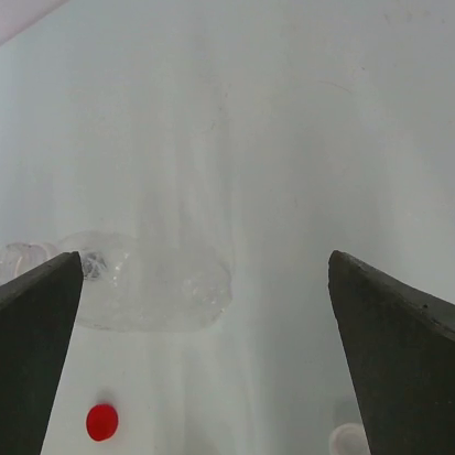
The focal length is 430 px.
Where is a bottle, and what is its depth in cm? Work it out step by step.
Pixel: (141, 286)
Edges: (107, 328), (118, 234)
Size in pixels = √((118 - 107)² + (328 - 234)²) = 95 px
Actual size ≈ 9.9 cm
Depth = focal length · actual size / size in pixels = 430 · 9.9 / 95 = 44.8 cm
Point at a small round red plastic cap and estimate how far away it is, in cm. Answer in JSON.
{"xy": [103, 419], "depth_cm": 41.4}
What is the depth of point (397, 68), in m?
0.360
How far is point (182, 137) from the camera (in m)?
0.460
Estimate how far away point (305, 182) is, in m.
0.376
